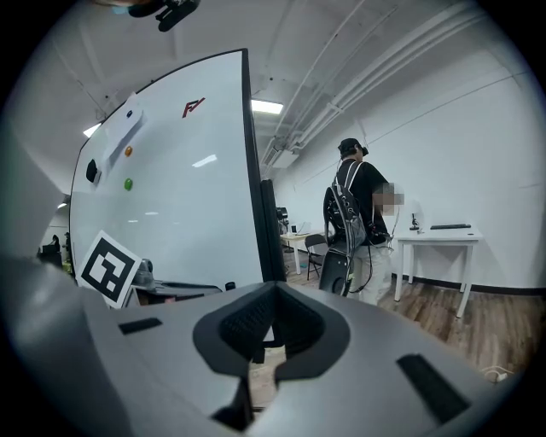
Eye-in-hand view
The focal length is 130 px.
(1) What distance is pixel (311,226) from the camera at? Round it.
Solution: The depth is 341 centimetres.
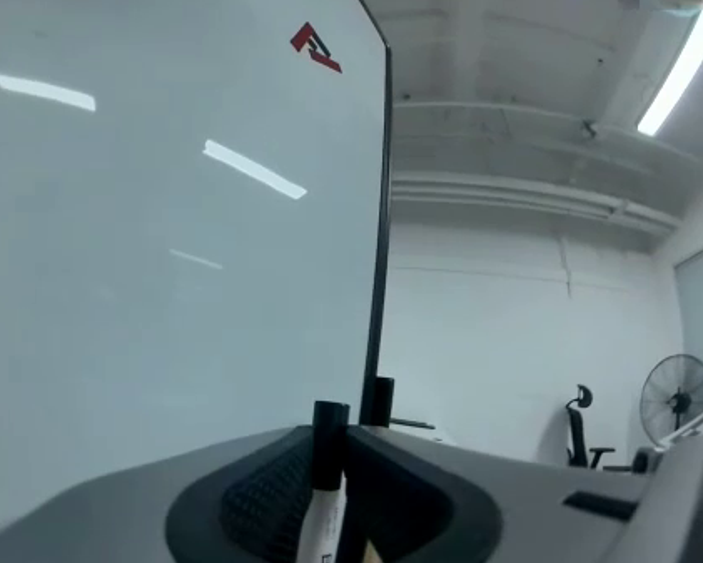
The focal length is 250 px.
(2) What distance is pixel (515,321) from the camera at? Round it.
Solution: The depth is 210 centimetres.
